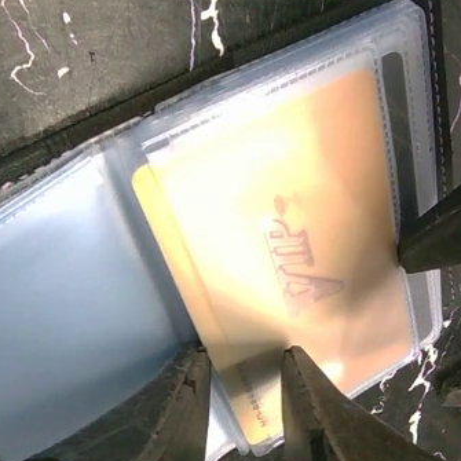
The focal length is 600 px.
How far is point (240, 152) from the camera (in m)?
0.12
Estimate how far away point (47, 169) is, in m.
0.11
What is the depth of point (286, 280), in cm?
13.8
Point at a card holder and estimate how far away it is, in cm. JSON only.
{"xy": [66, 169], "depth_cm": 10.7}
